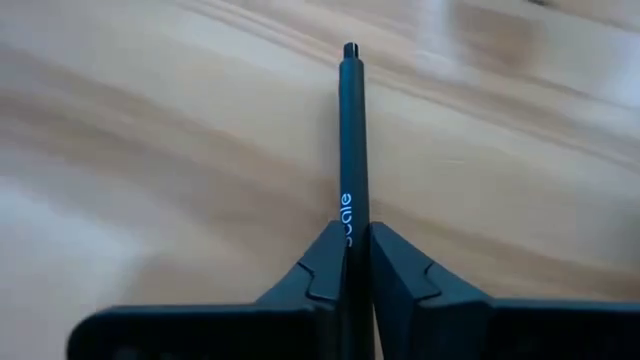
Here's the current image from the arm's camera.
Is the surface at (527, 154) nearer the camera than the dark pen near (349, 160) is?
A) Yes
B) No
B
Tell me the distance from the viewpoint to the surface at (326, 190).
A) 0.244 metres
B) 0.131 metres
B
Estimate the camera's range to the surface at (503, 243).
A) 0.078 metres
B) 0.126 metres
B
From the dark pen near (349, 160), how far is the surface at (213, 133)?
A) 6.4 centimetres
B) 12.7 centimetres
A
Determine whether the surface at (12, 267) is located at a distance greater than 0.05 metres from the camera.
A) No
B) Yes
B
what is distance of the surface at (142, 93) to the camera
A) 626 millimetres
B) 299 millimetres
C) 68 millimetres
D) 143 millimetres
D
